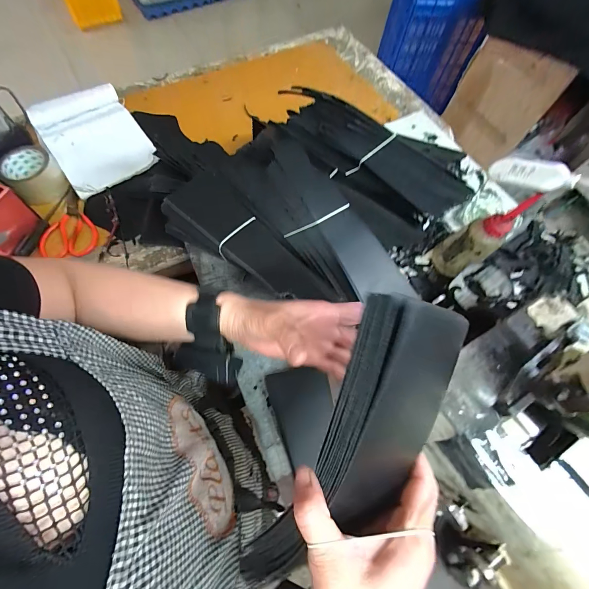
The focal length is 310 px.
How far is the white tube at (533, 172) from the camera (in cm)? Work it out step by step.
Edge pixels: (487, 169), (576, 182)
Actual size ≈ 9.3 cm
Size in pixels = √((576 - 487)² + (182 - 169)²) = 90 px
Depth = focal length · actual size / size in pixels = 310 · 9.3 / 90 = 32.0 cm
